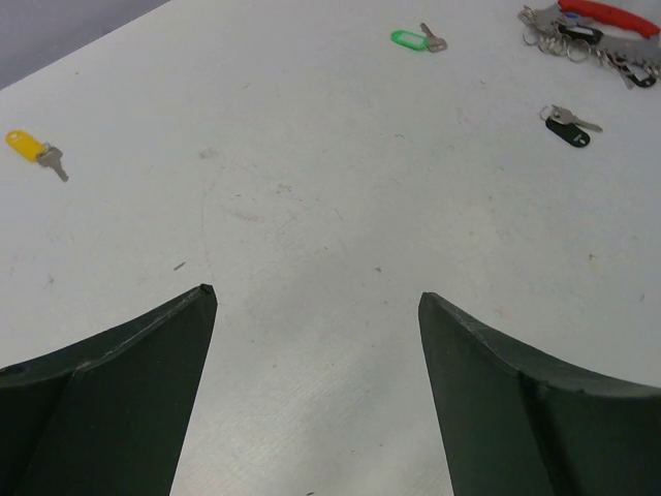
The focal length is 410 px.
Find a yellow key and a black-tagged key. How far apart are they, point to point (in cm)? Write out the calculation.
Yellow key: at (19, 140), depth ≈ 44.4 cm
Black-tagged key: at (570, 133), depth ≈ 41.2 cm
Gap across the image ≈ 59.0 cm
Depth gap = 44.4 - 41.2 = 3.2 cm
Total distance = sqrt(gap across the image^2 + depth gap^2) = sqrt(59.0^2 + 3.2^2) = 59.1 cm
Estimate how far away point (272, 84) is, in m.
0.471
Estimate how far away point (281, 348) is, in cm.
34.3
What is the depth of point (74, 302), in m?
0.372
